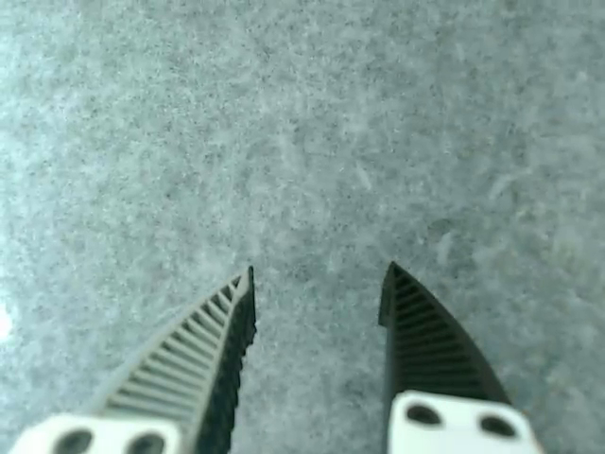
The point at (432, 390) appears at a camera distance of 85 mm.
Along the camera's viewing axis, the point at (22, 289) is 156 mm out.
The camera sees the point at (16, 188) at a depth of 160 mm.
distance from the point at (16, 188) to the point at (391, 43) is roughly 151 mm
The depth of the point at (545, 218) is 155 mm.
The distance from the camera to the point at (391, 43) is 164 mm.
As far as I can tell, the point at (365, 17) is 166 mm from the camera.
